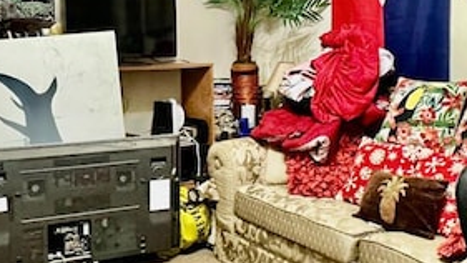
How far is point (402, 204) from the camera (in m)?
2.592
